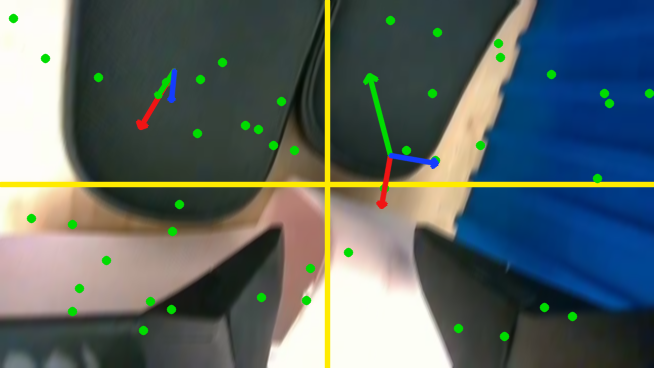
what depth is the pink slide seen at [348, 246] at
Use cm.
10.9

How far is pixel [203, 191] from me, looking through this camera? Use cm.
14.3

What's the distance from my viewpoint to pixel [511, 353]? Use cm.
6.2

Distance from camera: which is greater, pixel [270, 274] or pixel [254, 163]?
pixel [254, 163]

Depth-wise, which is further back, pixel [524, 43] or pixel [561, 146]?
pixel [524, 43]

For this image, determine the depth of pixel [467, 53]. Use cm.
17.1

